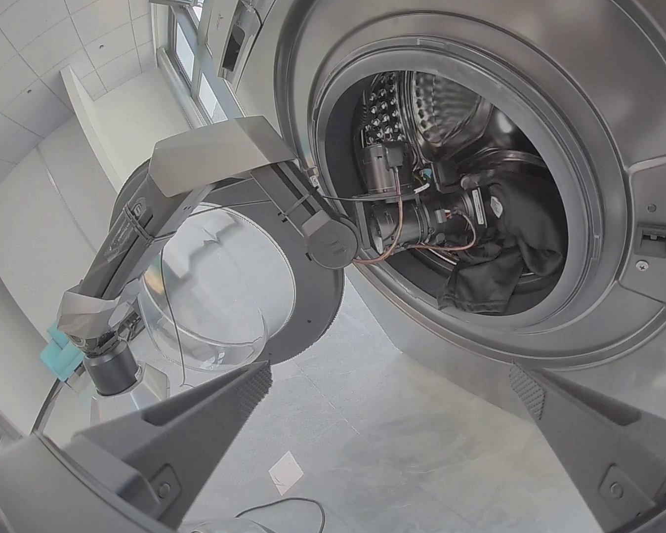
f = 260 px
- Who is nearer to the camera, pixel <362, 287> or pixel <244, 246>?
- Pixel <244, 246>
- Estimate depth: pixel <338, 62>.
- 17.9 cm
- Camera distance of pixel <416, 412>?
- 52.7 cm
